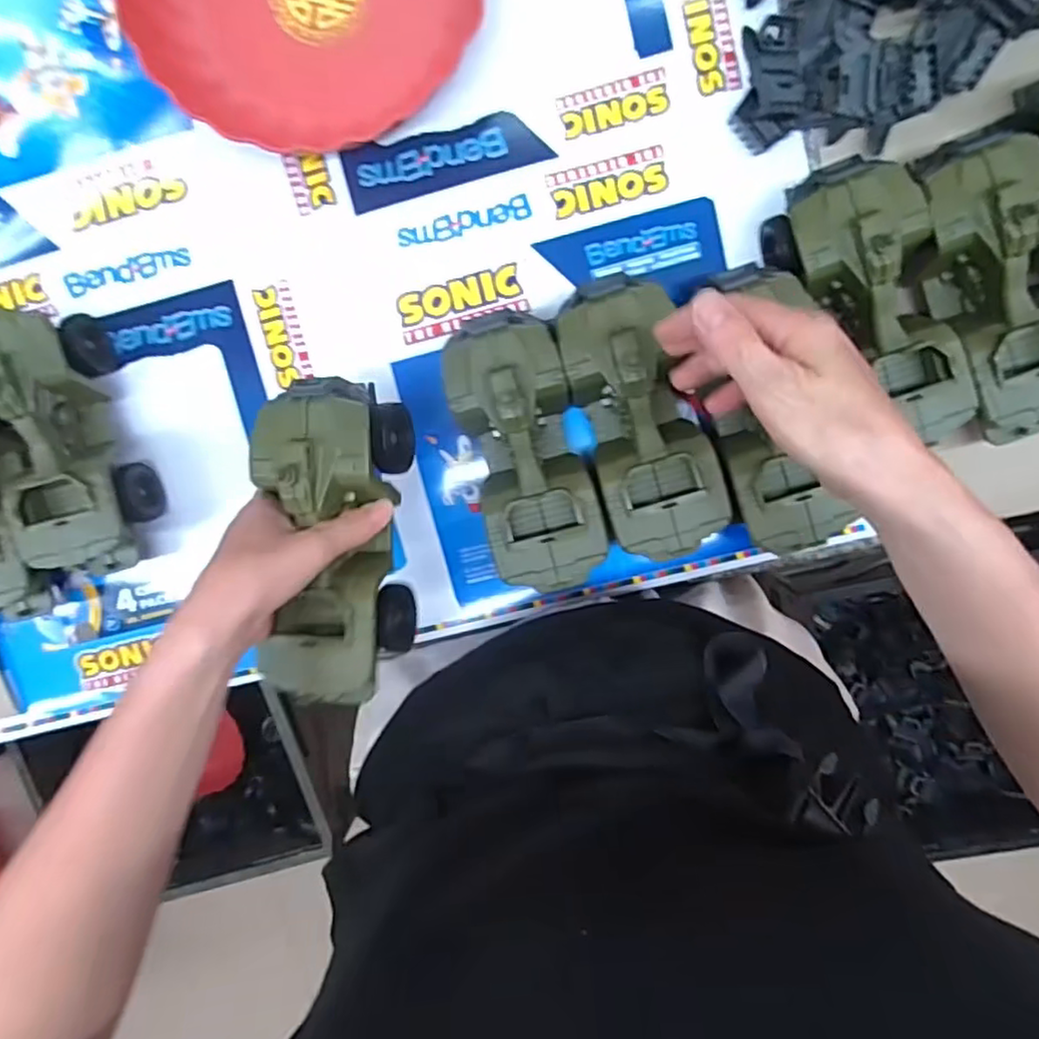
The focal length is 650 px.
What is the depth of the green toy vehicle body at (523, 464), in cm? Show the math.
Endpoints: (486, 314), (562, 592)
Actual size ≈ 20.3 cm
Size in the image = √((562 − 486)² + (592 − 314)²) = 288 px
Depth = focal length × actual size ÷ size in the image = 650 × 20.3 ÷ 288 = 45.8 cm
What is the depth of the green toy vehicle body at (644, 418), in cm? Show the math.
Endpoints: (602, 279), (683, 556)
Actual size ≈ 20.0 cm
Size in the image = √((683 − 602)² + (556 − 279)²) = 289 px
Depth = focal length × actual size ÷ size in the image = 650 × 20.0 ÷ 289 = 45.0 cm
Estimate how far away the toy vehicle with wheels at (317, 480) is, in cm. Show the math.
Endpoints: (331, 377), (331, 704)
Actual size ≈ 19.6 cm
Size in the image = 704 − 377 = 327 px
Depth = focal length × actual size ÷ size in the image = 650 × 19.6 ÷ 327 = 39.0 cm
